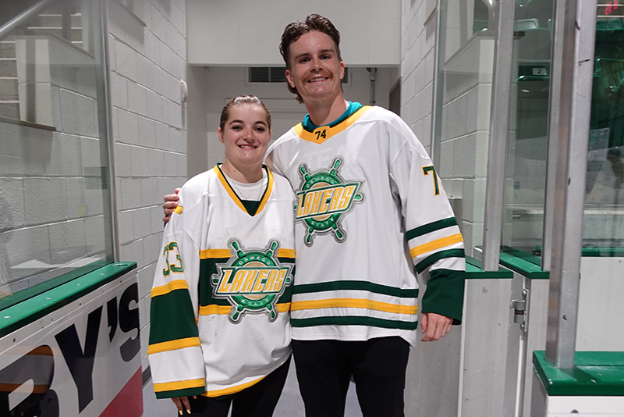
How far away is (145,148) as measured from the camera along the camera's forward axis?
9.15 feet

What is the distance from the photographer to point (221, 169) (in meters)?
1.29

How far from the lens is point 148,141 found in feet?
9.34

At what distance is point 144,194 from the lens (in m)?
2.78

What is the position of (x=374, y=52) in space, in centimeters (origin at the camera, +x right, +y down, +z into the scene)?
(60, -149, 398)

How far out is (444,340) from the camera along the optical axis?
60.7 inches

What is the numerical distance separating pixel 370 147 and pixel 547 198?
60cm

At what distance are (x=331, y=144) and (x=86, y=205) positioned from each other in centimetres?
108

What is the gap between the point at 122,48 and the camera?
242 centimetres

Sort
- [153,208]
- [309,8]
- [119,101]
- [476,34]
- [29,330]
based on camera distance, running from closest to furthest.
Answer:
[29,330] → [476,34] → [119,101] → [153,208] → [309,8]

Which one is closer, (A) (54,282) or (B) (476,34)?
(A) (54,282)

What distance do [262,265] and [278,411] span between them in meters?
1.43

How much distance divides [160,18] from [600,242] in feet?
10.4

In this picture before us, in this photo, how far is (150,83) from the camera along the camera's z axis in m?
2.91

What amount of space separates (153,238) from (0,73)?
72.6 inches

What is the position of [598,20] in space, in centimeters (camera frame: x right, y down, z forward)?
(59, -39, 86)

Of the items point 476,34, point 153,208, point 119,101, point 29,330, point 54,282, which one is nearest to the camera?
point 29,330

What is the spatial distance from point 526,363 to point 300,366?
0.73 m

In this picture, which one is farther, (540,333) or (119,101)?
(119,101)

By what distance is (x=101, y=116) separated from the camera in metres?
1.72

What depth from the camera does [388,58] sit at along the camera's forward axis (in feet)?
13.0

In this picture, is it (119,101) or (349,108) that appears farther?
(119,101)

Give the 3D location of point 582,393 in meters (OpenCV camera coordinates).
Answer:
(0.43, 0.29, 0.66)
